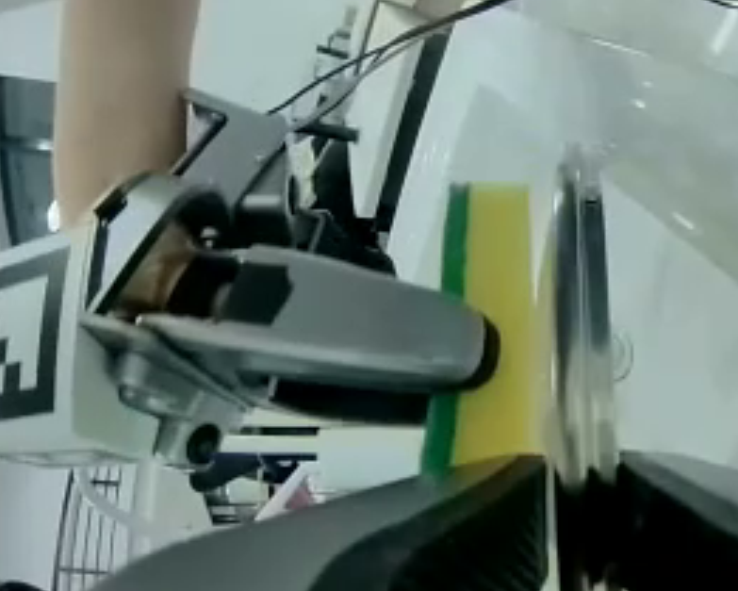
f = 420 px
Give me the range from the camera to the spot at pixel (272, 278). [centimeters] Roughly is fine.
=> 12 centimeters
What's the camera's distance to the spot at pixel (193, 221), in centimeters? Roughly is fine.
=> 15 centimeters
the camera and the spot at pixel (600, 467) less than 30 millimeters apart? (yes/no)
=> No
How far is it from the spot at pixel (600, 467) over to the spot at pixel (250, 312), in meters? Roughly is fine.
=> 0.09 meters
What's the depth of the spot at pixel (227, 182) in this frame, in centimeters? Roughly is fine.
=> 16 centimeters
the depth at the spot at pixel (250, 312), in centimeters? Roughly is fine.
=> 12 centimeters
